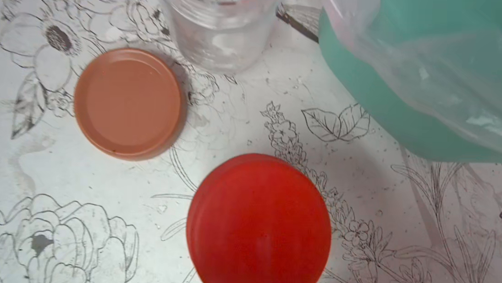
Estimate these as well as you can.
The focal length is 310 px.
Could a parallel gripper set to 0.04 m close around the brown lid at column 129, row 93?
No

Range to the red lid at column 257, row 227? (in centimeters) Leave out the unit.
13.8

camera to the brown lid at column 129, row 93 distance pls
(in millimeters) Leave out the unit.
242

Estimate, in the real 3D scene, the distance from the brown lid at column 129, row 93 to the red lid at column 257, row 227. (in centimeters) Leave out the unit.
16.5

